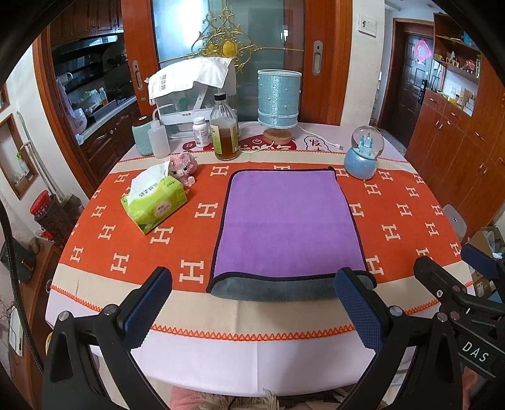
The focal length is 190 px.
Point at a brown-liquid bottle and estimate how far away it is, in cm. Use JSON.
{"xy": [225, 132], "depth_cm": 48.8}
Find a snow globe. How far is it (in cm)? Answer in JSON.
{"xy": [363, 154], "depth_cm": 45.1}
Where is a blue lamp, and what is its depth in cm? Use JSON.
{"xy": [278, 104], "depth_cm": 50.9}
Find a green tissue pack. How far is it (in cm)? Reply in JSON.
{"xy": [155, 205], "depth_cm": 37.1}
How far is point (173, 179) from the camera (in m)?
0.408
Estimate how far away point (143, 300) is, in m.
0.076
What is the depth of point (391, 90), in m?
2.042
